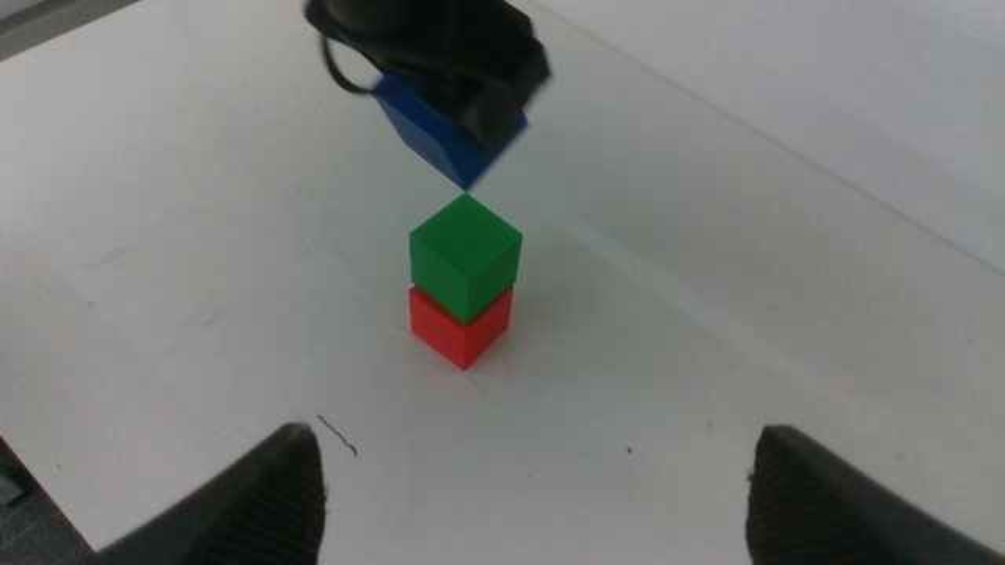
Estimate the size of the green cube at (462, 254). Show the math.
Actual size ≈ 6.8 cm
Endpoints: (425, 223), (505, 290)
Apparent size = √((505 − 425)² + (290 − 223)²) = 104 px
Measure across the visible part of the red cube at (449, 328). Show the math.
Actual size ≈ 6.6 cm
Endpoints: (412, 328), (506, 328)
Apparent size = 506 − 412 = 94 px
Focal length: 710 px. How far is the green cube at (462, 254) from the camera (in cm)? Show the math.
Depth = focal length × actual size / apparent size = 710 × 6.8 / 104 = 46.4 cm
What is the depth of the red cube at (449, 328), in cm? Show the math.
Depth = focal length × actual size / apparent size = 710 × 6.6 / 94 = 49.9 cm
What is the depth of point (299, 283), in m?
0.523
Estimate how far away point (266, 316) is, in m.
0.506
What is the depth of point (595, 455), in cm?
46.6
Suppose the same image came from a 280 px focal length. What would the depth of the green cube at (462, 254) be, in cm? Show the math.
Depth = focal length × actual size / apparent size = 280 × 6.8 / 104 = 18.3 cm
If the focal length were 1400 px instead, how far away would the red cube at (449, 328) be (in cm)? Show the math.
Depth = focal length × actual size / apparent size = 1400 × 6.6 / 94 = 98.3 cm
